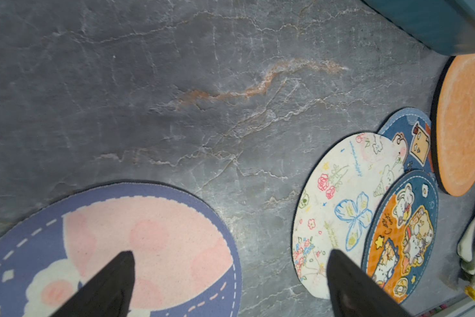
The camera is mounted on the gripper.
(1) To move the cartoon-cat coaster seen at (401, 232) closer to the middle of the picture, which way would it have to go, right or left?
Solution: Left
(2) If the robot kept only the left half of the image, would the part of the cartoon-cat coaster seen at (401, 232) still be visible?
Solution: No
